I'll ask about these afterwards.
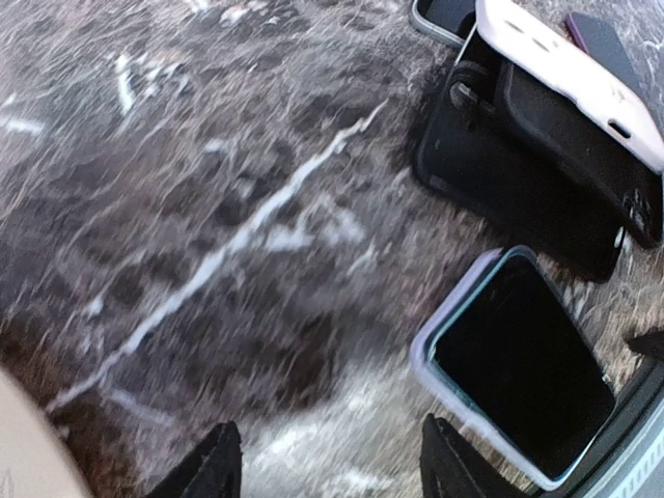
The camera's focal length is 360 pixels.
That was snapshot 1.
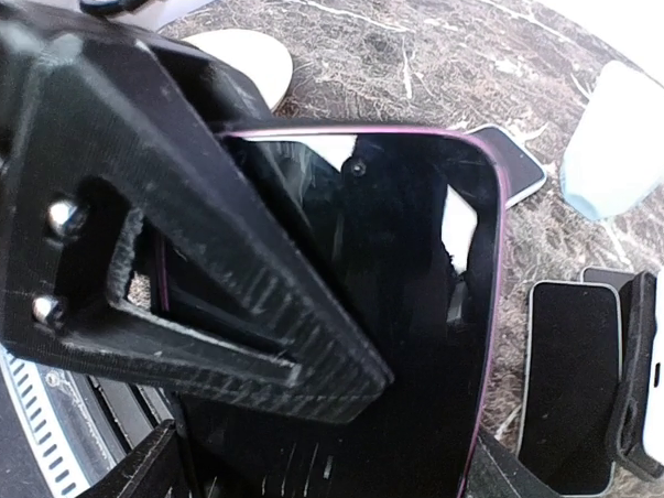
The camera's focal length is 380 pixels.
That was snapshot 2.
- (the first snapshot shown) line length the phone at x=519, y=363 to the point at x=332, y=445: 9.8 cm
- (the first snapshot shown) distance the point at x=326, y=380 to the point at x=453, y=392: 5.8 cm
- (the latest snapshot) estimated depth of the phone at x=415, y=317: 7.7 cm
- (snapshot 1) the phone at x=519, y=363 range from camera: 14.9 cm
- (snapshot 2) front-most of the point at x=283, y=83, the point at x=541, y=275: the point at x=541, y=275
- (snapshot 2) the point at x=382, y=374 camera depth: 7.2 cm
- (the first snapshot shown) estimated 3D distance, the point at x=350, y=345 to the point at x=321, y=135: 9.8 cm
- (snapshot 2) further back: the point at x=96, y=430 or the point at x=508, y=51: the point at x=508, y=51
